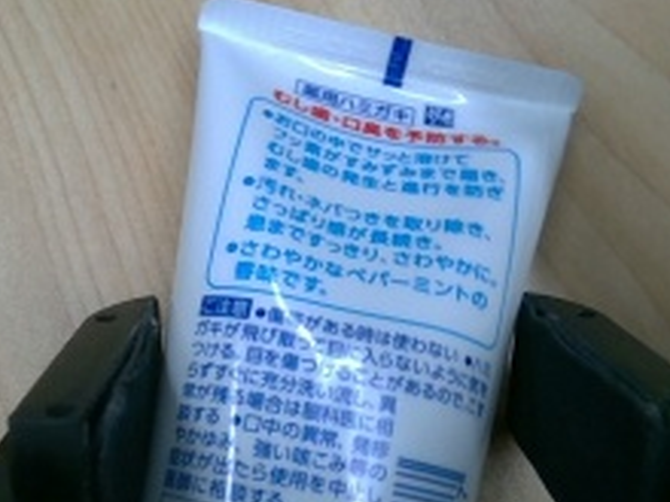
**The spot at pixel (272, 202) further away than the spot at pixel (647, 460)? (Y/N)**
Y

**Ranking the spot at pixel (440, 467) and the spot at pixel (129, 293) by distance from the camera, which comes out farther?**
spot at pixel (129, 293)

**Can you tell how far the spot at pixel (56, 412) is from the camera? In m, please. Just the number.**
0.061

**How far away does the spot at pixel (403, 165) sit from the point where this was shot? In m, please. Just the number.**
0.101

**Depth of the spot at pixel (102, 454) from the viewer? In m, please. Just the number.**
0.061

